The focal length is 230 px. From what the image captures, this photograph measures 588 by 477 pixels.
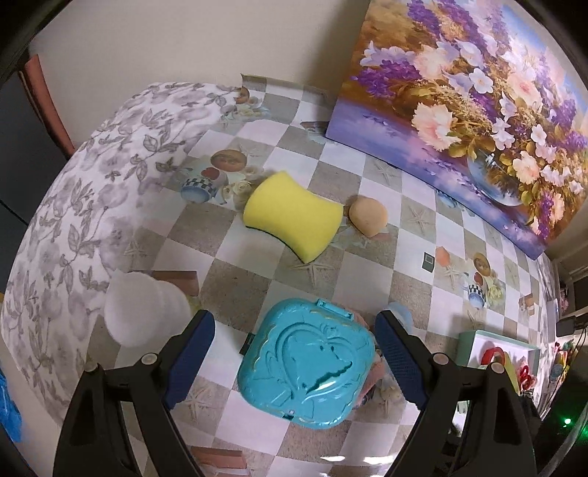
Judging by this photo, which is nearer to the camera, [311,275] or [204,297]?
[204,297]

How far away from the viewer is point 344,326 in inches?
5.57

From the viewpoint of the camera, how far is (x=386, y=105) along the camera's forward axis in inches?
9.95

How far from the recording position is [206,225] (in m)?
0.246

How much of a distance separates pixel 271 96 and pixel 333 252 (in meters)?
0.298

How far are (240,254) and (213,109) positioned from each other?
28.8 centimetres

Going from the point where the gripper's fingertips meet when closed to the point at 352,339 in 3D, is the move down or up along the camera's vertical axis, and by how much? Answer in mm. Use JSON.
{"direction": "down", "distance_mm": 23}

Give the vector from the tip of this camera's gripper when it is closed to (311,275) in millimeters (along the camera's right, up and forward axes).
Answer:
(20, 10, 110)

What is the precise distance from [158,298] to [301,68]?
0.432 metres

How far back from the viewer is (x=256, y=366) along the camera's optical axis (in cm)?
12.5

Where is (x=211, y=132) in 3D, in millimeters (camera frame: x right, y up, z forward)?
(-129, 190, 303)

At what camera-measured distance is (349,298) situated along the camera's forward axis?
0.775 ft

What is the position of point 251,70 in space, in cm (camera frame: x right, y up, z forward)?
(-8.3, 36.2, 33.6)

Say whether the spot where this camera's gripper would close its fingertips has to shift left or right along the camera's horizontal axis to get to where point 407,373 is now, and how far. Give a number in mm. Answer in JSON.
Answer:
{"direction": "right", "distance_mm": 47}

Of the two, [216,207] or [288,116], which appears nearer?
[216,207]

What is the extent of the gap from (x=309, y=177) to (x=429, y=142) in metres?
0.199

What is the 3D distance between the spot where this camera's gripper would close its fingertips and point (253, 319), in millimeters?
100

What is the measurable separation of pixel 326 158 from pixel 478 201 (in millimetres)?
292

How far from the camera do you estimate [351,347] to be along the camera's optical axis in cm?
13.5

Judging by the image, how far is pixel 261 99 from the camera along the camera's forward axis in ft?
1.097

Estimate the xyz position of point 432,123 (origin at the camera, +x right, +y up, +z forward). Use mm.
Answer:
(205, 189, 244)

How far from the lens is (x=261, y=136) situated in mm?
309

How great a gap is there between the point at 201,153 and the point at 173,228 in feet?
0.407

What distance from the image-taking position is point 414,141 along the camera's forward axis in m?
0.277

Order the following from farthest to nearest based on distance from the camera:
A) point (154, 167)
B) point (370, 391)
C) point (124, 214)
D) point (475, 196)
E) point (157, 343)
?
point (475, 196), point (154, 167), point (124, 214), point (370, 391), point (157, 343)

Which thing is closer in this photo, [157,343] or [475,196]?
[157,343]

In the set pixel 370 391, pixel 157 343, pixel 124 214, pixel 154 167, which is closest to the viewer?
pixel 157 343
